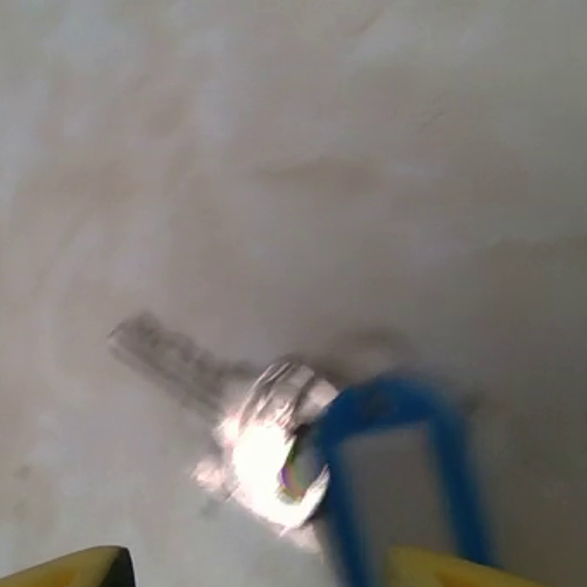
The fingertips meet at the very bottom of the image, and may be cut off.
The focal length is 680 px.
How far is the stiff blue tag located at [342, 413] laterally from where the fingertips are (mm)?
Right 14 mm.
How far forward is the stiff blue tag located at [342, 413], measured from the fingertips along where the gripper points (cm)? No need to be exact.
2 cm.
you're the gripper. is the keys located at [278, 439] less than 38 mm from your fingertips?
Yes.
